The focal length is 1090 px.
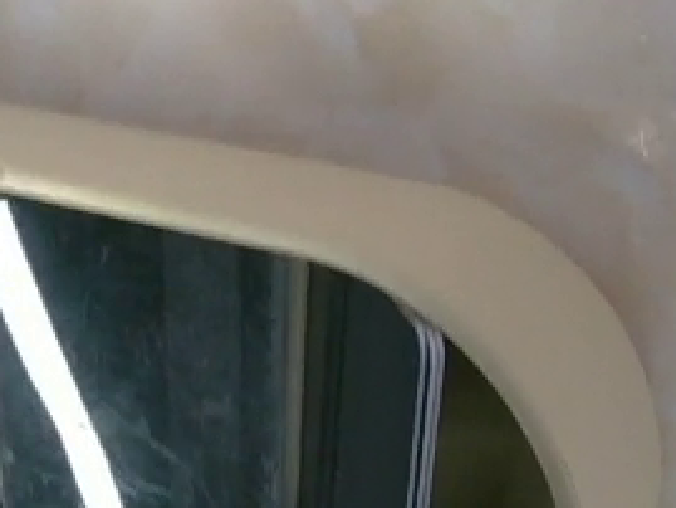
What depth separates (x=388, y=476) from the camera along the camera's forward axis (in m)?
0.132

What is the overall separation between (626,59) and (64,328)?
94 mm

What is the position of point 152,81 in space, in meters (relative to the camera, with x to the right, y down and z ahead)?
(-0.030, -0.027, 0.180)

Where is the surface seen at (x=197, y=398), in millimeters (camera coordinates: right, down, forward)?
(-22, 22, 166)

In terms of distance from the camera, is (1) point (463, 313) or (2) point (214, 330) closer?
(1) point (463, 313)

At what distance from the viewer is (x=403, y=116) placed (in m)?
0.159

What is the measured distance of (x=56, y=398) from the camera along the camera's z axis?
0.590 ft

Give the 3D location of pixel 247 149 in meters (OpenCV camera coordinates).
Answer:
(-0.014, -0.016, 0.173)

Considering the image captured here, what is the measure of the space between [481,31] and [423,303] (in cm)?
4.9

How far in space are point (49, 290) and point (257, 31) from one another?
52 mm

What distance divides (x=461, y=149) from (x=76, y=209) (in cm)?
5.9

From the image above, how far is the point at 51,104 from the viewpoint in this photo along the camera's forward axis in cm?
19.2

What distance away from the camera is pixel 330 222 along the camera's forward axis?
129 mm

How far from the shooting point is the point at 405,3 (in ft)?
0.510

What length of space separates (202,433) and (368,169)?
0.048 m

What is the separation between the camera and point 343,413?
0.474ft

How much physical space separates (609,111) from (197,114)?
0.066 metres

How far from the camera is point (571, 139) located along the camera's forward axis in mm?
148

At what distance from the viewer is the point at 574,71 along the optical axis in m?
0.146

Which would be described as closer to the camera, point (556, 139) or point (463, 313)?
point (463, 313)
